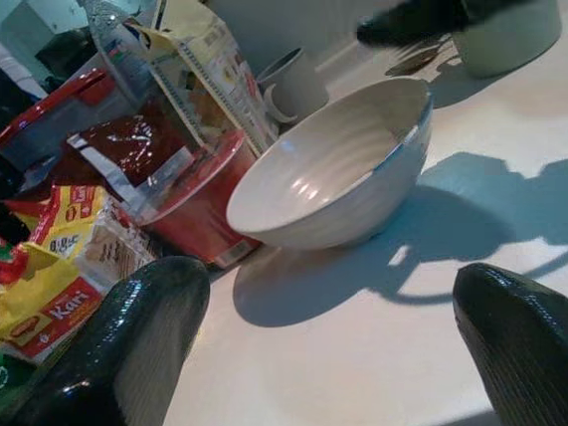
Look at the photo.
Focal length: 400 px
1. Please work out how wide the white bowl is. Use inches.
Approx. 5.1 inches
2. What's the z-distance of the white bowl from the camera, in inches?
Approx. 13.6 inches
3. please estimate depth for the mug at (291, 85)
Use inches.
Approx. 22.3 inches
